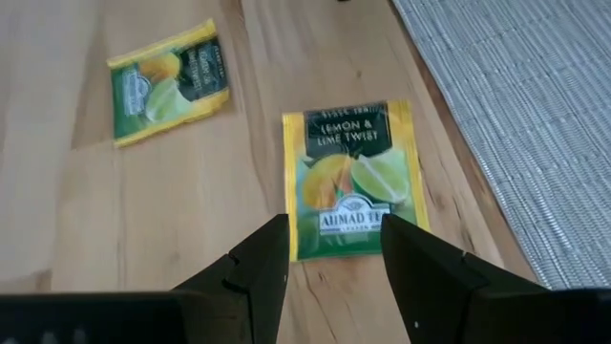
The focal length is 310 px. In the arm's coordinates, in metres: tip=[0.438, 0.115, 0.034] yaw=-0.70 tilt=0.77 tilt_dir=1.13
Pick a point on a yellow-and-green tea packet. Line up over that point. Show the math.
Yellow-and-green tea packet: pixel (353, 182)
Spot straight below the gripper: (351, 238)
Gap right in the image ≈ 0.002 m
Gap up in the image ≈ 0.025 m
Image right, in the arm's axes = (cos(yaw), sin(yaw)) = (cos(-0.70), sin(-0.70)) = (0.765, -0.644)
Image up, in the arm's axes = (-sin(yaw), cos(yaw)) = (0.644, 0.765)
Move = gap right × image right + gap up × image up = 0.002 × (0.765, -0.644) + 0.025 × (0.644, 0.765) = (0.018, 0.018) m
Goal = tip + move = (0.438, 0.115) + (0.018, 0.018) = (0.456, 0.133) m
Distance to move = √(0.018² + 0.018²) = 0.025 m
Lined up already (within 0.02 m)? 0.025 ≥ 0.02, so no
